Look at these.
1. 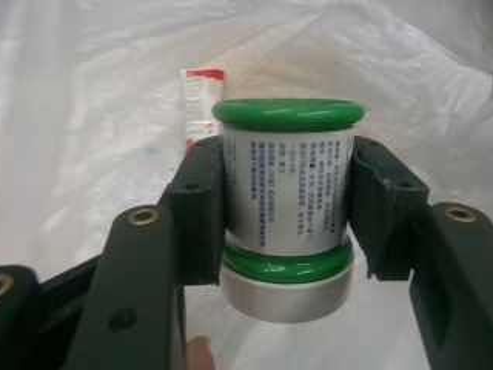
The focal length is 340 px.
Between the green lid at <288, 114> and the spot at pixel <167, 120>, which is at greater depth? the spot at pixel <167, 120>
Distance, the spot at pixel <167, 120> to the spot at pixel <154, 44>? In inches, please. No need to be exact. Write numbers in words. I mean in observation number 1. four inches
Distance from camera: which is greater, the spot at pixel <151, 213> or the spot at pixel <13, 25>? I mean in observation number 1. the spot at pixel <13, 25>
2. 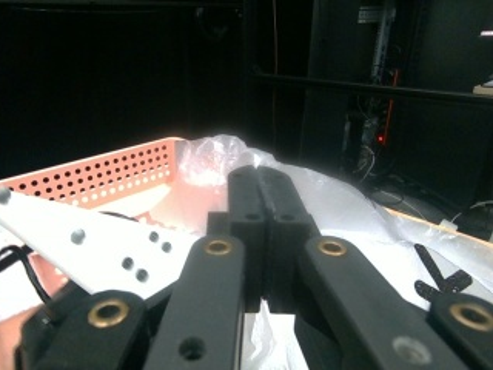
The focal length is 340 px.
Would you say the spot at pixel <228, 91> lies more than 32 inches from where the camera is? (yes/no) yes
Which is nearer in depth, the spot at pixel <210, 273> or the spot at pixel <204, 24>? the spot at pixel <210, 273>
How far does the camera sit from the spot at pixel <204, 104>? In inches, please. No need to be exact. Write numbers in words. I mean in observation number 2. sixty-three inches
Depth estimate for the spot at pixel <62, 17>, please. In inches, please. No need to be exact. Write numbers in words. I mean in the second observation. forty inches
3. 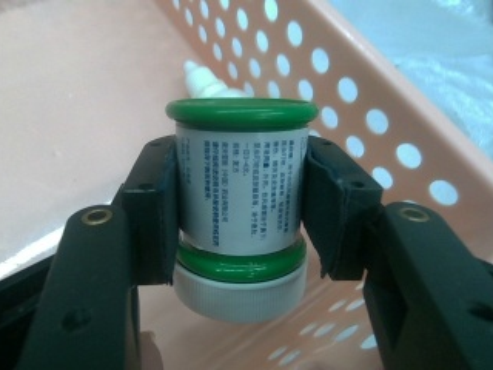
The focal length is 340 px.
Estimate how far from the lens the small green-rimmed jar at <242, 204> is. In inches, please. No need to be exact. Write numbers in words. three inches
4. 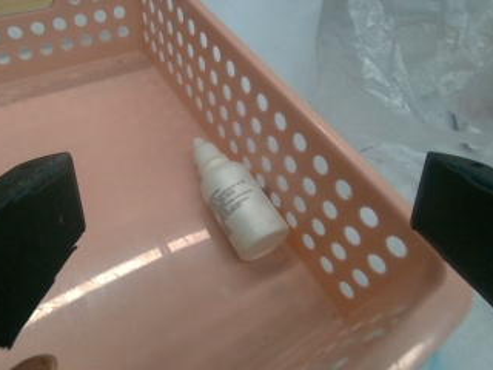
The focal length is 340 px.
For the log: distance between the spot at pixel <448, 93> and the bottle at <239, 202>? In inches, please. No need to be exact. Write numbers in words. nine inches
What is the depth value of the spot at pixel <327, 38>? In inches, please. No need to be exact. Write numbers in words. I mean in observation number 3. five inches
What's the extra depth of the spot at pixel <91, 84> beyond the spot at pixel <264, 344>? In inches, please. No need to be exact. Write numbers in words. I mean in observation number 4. four inches
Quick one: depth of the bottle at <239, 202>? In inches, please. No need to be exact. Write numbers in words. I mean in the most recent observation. seven inches
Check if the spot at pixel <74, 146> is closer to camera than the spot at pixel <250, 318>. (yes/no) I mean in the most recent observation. no
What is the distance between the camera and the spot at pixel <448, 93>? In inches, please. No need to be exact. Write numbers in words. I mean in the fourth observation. eleven inches
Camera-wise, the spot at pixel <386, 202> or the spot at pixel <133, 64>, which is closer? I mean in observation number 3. the spot at pixel <386, 202>
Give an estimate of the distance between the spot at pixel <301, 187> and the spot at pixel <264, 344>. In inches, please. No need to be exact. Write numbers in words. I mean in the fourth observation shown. three inches
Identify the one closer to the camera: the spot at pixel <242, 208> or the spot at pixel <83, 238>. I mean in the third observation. the spot at pixel <83, 238>
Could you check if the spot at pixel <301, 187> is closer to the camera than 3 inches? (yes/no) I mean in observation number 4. no
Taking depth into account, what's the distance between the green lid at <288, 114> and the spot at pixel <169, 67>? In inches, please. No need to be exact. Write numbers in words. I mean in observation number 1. eight inches
